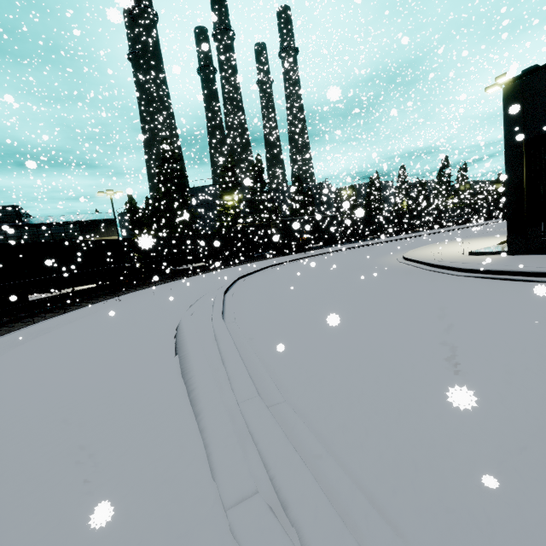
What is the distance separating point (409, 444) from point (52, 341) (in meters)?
10.3

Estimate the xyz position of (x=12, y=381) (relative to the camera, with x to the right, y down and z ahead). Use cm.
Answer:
(-561, 234, 588)

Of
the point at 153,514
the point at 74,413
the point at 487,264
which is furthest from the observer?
the point at 487,264

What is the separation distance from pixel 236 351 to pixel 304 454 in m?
3.00

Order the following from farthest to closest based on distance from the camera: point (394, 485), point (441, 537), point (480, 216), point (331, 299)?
1. point (480, 216)
2. point (331, 299)
3. point (394, 485)
4. point (441, 537)

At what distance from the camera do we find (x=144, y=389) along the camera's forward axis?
4.73 m

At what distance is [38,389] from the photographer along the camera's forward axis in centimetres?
529

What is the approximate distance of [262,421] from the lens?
3.46 metres

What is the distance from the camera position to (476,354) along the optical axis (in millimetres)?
4922

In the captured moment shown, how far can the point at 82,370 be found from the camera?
234 inches

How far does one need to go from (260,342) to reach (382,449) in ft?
13.5

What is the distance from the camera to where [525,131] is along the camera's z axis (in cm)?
1217

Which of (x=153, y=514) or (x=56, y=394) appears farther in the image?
(x=56, y=394)

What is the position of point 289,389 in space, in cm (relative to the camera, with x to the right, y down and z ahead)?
(28, 197, 461)

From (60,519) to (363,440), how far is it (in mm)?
3146

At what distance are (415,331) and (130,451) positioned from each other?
5.93 metres

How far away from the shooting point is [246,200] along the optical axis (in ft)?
168

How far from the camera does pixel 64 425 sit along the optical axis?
3.96 meters

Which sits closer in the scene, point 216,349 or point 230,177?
point 216,349

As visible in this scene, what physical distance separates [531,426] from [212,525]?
3.61 meters

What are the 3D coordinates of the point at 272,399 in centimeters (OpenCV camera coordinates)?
(-1, 198, 427)

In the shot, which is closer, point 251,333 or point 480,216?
point 251,333

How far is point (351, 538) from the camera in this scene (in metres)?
1.99
